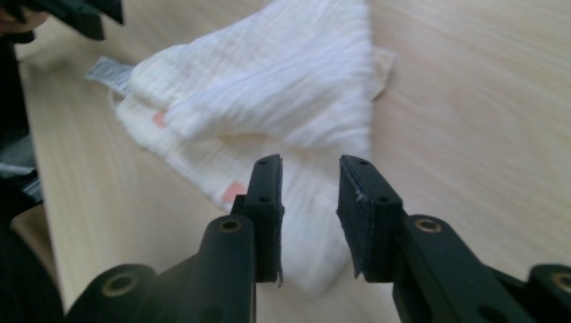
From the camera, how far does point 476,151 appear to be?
149 mm

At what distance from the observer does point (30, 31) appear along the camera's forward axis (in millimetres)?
268

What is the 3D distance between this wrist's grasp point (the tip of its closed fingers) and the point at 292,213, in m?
0.048

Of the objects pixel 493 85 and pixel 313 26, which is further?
pixel 313 26

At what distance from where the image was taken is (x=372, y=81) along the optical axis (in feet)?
0.611

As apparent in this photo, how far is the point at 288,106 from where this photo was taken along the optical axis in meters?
0.167

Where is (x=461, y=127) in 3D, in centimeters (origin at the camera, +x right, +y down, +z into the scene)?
(9.6, -1.8, 15.8)

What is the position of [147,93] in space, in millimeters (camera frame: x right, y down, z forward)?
(-103, -51, 218)

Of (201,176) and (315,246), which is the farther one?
(201,176)

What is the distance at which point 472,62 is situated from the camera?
179mm

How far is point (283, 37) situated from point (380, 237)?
161mm

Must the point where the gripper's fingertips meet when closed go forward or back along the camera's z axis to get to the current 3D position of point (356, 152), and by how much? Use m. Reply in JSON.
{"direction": "forward", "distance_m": 0.045}

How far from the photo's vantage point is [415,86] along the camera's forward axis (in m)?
0.179

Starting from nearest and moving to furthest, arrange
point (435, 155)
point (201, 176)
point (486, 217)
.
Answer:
point (486, 217) → point (435, 155) → point (201, 176)

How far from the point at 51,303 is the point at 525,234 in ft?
1.063

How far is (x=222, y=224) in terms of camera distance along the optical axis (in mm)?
69

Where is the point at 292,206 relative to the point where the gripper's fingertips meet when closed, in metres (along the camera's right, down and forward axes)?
(-0.005, 0.018, 0.045)

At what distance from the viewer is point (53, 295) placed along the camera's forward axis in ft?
0.786

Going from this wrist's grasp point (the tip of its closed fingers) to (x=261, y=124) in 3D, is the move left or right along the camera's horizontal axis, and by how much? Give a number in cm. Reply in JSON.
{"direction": "left", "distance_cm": 2.2}

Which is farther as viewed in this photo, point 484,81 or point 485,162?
point 484,81

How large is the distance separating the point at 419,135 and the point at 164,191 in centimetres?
15.6

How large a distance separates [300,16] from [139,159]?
148mm

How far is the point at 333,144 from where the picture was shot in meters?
0.160

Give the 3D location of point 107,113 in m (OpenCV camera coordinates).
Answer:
(-0.149, -0.040, 0.243)

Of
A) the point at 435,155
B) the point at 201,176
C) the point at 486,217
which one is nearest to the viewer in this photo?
the point at 486,217

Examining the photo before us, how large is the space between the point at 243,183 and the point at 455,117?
12.5 centimetres
